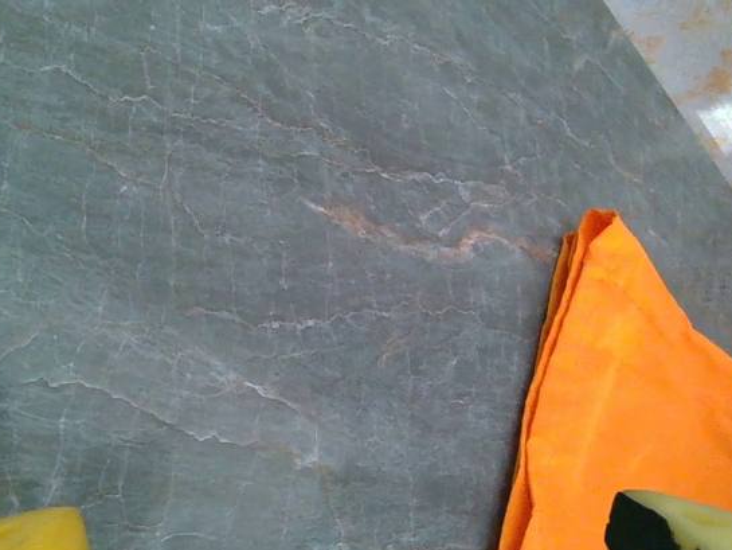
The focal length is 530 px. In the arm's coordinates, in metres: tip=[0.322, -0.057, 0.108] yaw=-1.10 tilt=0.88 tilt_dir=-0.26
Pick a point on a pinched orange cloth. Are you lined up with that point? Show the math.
Pinched orange cloth: pixel (637, 404)
Spot straight below the gripper: (159, 474)
Offset right in the picture: about 0.296 m
Offset up in the picture: about 0.021 m
Picture right, in the arm's axes = (cos(yaw), sin(yaw)) = (cos(-1.10), sin(-1.10)) = (0.454, -0.891)
Picture up, in the arm's axes = (-sin(yaw), cos(yaw)) = (0.891, 0.454)
Move = offset right * picture right + offset up * picture up = 0.296 * (0.454, -0.891) + 0.021 * (0.891, 0.454) = (0.153, -0.254) m
New position = tip + move = (0.322, -0.057) + (0.153, -0.254) = (0.475, -0.311) m
Distance to move = sqrt(0.153^2 + (-0.254)^2) = 0.297 m
Lined up (within 0.02 m)? 0.297 >= 0.02, so no
